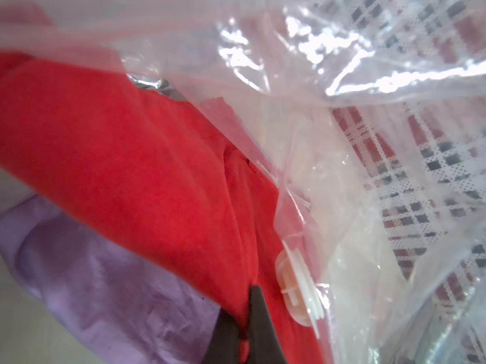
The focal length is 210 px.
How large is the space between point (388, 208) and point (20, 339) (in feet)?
2.234

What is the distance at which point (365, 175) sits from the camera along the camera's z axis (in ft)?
1.711

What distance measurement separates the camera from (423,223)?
511mm

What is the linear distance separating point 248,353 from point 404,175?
1.982 ft

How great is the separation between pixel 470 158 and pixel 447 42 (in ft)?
0.760

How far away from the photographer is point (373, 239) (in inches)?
17.83

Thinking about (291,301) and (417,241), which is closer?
(291,301)

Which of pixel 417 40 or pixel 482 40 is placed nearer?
pixel 482 40

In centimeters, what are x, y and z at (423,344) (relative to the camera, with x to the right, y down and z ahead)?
(40.8, 34.7, 47.3)

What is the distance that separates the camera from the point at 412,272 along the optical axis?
0.509m

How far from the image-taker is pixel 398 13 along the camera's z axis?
466mm

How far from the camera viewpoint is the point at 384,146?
0.525 m

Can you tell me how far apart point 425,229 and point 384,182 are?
0.136 m

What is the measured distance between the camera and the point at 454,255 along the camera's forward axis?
487 mm

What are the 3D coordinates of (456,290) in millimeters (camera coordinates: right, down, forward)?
(520, 249, 507)

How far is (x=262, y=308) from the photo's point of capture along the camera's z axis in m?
0.079

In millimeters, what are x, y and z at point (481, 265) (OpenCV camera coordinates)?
(539, 176, 471)

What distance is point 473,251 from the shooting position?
0.476m

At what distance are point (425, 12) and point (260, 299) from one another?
0.643 metres

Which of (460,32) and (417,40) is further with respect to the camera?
(417,40)

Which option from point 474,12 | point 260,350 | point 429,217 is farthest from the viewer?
point 429,217

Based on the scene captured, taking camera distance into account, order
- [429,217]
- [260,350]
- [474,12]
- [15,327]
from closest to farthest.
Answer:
1. [260,350]
2. [15,327]
3. [474,12]
4. [429,217]

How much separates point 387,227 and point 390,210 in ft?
0.142
